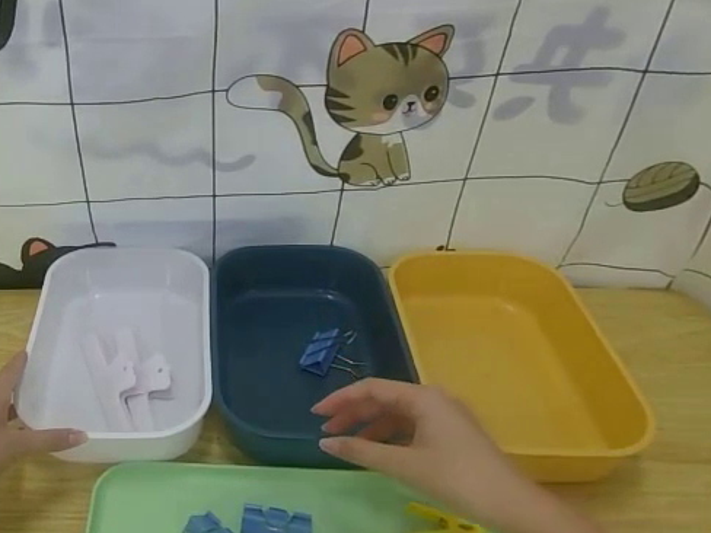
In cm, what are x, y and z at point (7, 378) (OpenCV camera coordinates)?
(-26.1, 9.9, 49.2)

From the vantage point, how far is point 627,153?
70.9 cm

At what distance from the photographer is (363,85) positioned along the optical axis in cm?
59.2

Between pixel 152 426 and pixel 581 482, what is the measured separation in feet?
1.077

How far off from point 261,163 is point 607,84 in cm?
29.8

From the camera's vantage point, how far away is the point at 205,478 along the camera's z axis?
1.836ft

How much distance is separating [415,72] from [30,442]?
445mm

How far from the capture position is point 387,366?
0.652m

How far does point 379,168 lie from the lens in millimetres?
657

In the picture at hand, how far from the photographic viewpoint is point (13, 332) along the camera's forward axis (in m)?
0.653

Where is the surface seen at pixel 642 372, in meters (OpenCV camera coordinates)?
(0.243, 0.102, 0.727)

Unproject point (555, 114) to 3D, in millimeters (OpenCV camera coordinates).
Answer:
(168, -150, 670)

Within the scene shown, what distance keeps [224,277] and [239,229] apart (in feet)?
0.199

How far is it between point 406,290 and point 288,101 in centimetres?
24.4

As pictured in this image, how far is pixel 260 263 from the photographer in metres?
0.712

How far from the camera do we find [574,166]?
0.711 meters

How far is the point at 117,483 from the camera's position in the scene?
533 millimetres
